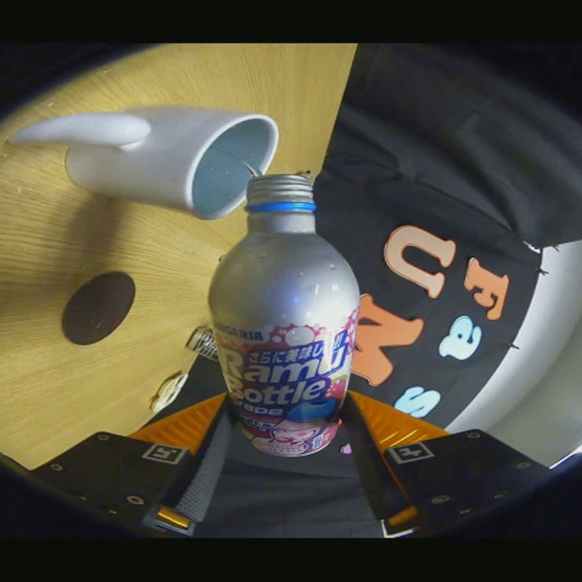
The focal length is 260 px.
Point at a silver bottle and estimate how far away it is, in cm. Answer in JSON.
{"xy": [284, 315], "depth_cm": 8.5}
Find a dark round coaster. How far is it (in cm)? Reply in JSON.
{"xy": [99, 307], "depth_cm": 20.4}
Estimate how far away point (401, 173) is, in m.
0.630
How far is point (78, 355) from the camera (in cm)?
19.4
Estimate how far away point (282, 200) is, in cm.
8.6
